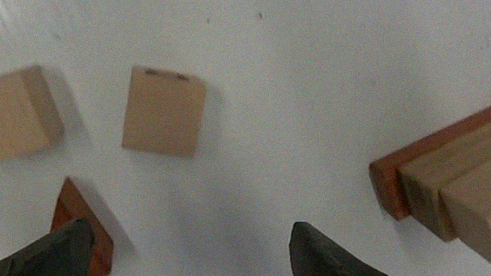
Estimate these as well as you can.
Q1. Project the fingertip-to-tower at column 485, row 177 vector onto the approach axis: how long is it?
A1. 3.9 centimetres

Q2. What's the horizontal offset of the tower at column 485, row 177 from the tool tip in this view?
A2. right 11.7 centimetres

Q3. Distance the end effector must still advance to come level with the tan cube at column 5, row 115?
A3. 5.0 centimetres

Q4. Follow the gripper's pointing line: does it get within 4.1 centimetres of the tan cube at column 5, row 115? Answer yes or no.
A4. no

